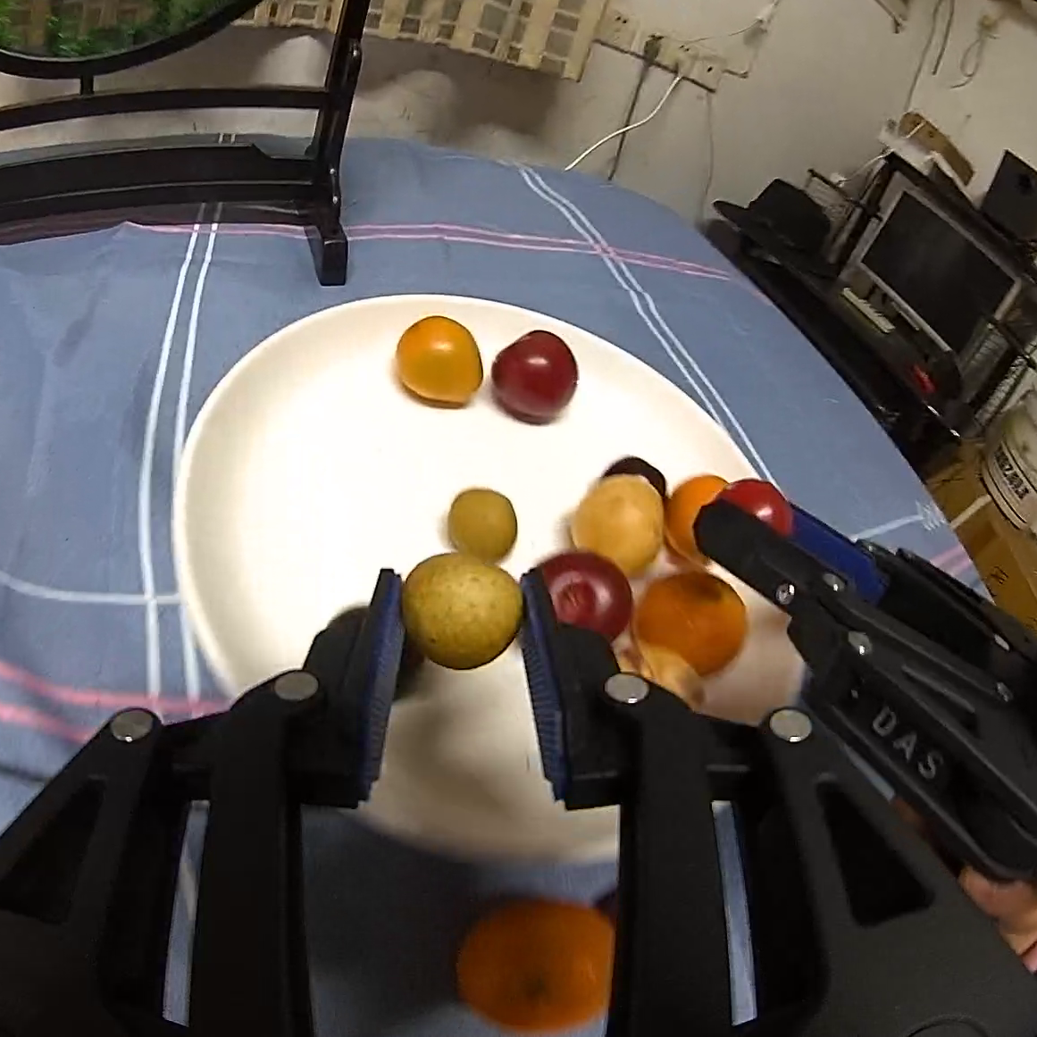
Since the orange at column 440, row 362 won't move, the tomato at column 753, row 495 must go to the left in the image to meet it.
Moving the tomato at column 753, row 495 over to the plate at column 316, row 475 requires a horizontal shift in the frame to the left.
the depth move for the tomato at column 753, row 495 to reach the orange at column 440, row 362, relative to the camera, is farther
